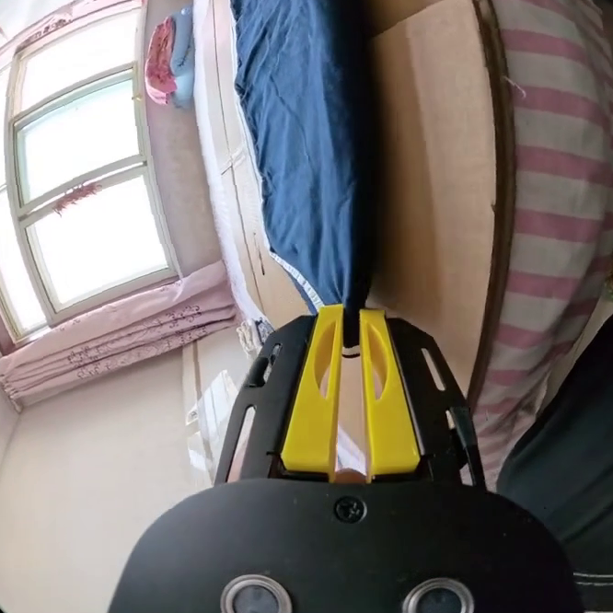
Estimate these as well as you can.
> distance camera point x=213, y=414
2.16 m
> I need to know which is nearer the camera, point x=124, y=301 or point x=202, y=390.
point x=202, y=390
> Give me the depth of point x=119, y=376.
2.93 m
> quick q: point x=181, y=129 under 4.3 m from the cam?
yes
